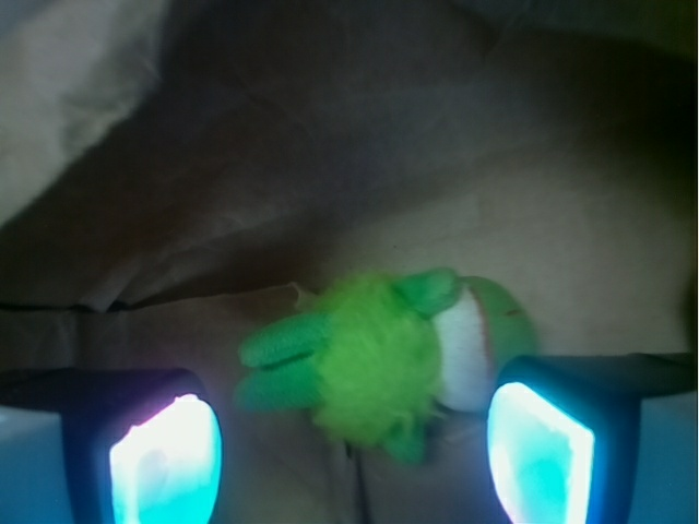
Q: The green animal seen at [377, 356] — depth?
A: I'd estimate 0.089 metres.
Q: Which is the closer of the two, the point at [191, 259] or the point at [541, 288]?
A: The point at [541, 288] is nearer the lens.
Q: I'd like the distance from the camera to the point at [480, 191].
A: Approximately 0.113 metres.
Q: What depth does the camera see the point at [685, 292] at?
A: 0.093 metres, roughly.
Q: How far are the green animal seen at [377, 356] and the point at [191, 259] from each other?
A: I get 0.077 metres.
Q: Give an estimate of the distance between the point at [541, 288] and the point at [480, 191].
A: They're about 0.035 metres apart.
